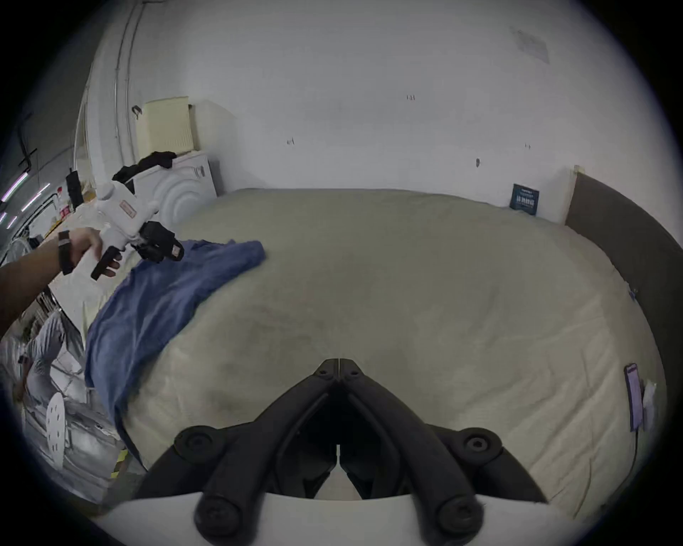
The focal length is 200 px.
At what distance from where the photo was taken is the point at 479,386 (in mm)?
187

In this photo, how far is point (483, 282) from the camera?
33.6 cm

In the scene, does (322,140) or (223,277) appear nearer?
(223,277)

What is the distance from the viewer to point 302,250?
459mm

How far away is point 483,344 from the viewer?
23.2 cm

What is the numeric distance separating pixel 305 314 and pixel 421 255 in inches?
10.81

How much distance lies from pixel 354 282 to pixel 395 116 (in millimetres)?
869

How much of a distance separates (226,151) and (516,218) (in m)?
1.70

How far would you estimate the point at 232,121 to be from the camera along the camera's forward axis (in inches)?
36.80

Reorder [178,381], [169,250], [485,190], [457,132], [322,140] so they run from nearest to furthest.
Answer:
[178,381], [169,250], [457,132], [485,190], [322,140]

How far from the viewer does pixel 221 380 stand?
0.21 meters

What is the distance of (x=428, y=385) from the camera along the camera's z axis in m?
0.20

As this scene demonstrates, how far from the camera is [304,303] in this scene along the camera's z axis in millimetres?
323

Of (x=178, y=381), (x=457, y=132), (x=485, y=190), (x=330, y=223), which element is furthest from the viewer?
(x=485, y=190)

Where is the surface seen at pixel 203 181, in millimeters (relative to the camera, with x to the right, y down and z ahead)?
(-901, -604, 1031)

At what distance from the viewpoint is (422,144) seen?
2.556ft

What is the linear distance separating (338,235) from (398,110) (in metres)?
0.74

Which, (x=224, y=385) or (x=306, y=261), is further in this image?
(x=306, y=261)

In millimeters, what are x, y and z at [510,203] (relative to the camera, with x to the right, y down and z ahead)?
(874, -361, 766)

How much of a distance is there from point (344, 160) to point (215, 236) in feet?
2.39

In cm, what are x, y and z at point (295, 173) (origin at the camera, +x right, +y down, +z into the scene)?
(-26.8, -57.8, 106.0)

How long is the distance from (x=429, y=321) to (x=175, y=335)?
0.43 metres

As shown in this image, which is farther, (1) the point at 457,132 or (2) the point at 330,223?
(1) the point at 457,132
